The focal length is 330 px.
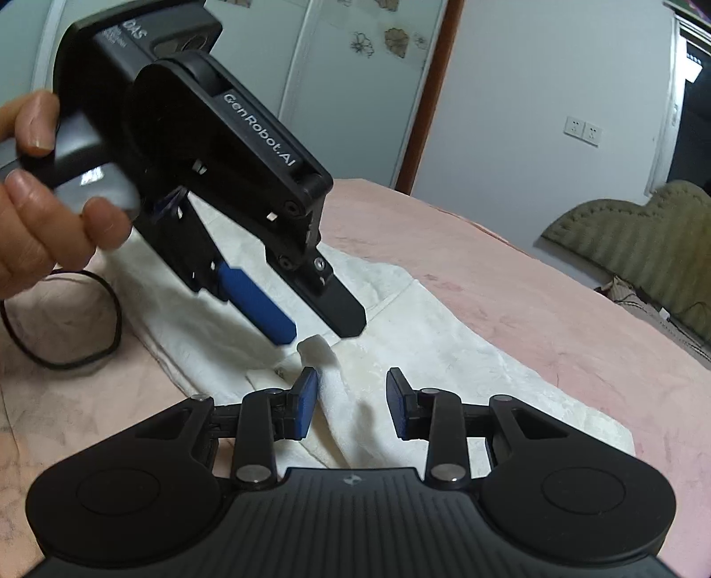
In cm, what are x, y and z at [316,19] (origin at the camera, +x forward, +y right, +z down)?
(81.7, -13.4, -94.7)

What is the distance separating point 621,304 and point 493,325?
2.698ft

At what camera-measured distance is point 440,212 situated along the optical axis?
76.6 cm

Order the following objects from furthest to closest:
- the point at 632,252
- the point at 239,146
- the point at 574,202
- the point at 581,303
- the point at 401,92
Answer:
the point at 401,92
the point at 574,202
the point at 632,252
the point at 581,303
the point at 239,146

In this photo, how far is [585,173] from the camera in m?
1.08

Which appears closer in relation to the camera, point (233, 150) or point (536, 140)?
point (233, 150)

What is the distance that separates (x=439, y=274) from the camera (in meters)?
0.46

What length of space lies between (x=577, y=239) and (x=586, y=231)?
0.05 m

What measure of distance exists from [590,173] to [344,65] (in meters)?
1.09

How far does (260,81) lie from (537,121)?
1160 mm

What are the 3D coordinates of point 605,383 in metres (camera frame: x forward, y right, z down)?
(0.299, 0.293, 0.099)

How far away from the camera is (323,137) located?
3.864 ft

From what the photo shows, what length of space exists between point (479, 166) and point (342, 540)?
1.64 m

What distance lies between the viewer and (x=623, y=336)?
0.44m

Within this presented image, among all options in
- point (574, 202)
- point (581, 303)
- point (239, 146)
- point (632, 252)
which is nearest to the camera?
point (239, 146)

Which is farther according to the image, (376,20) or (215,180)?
(376,20)

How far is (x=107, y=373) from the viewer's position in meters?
0.17

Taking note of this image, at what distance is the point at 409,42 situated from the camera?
116.2cm

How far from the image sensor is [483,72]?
124.6 cm

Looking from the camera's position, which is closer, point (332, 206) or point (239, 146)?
point (239, 146)

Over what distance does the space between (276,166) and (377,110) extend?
1442 millimetres

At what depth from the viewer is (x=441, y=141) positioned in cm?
150.6

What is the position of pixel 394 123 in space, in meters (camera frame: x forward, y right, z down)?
(1.422, 0.186, -0.844)
